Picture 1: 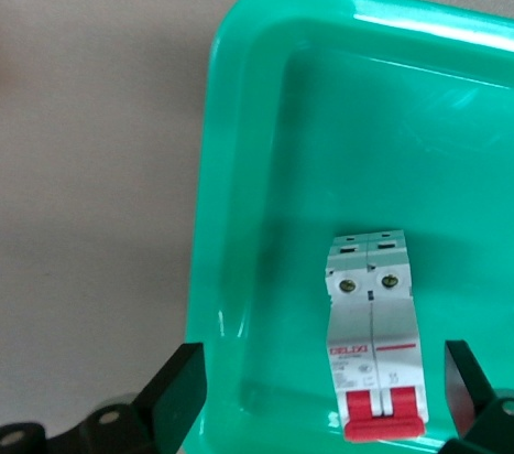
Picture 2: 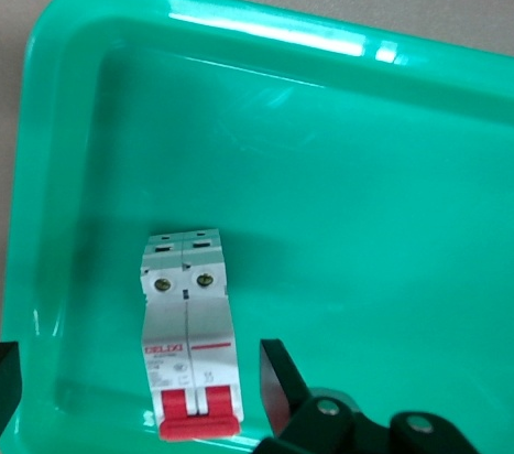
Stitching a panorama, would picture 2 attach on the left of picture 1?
no
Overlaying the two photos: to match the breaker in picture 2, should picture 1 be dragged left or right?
left
